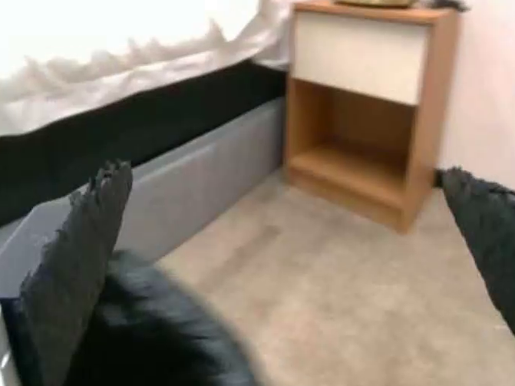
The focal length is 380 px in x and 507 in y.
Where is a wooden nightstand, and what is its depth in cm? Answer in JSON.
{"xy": [369, 107], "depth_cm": 130.4}
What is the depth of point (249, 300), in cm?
82.2
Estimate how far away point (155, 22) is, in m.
0.762
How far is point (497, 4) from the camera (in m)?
1.069
